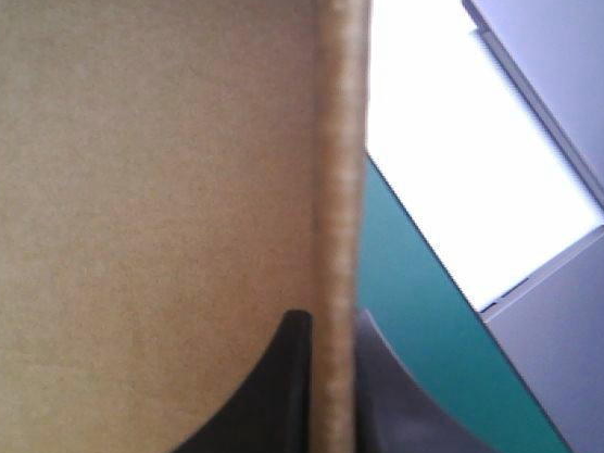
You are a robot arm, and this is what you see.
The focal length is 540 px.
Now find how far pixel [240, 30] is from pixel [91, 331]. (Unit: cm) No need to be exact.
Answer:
10 cm
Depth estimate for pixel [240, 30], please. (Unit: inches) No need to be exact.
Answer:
6 in
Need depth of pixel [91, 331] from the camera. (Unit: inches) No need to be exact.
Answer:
6 in
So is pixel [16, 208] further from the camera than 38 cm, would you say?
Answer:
no
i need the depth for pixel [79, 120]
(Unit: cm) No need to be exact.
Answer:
15 cm
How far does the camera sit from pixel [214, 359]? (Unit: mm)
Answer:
160 mm
